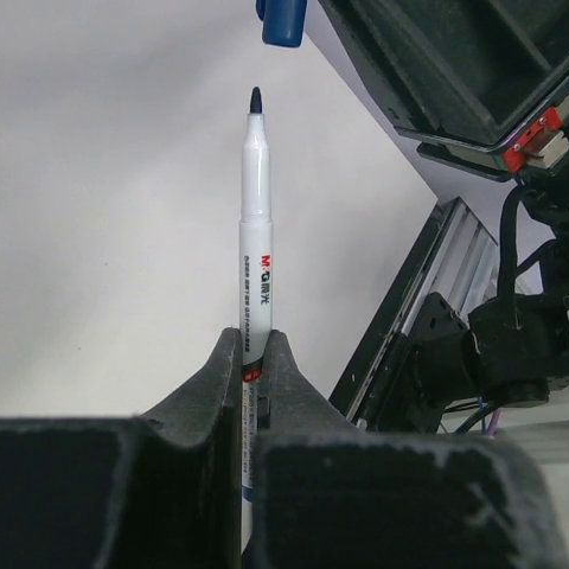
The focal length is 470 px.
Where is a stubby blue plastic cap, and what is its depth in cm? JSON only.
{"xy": [283, 18], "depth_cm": 12.1}
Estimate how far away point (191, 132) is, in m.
0.41
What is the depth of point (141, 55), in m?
0.40
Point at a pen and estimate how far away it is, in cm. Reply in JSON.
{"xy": [257, 291], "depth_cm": 13.6}
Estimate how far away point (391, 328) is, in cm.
47.7
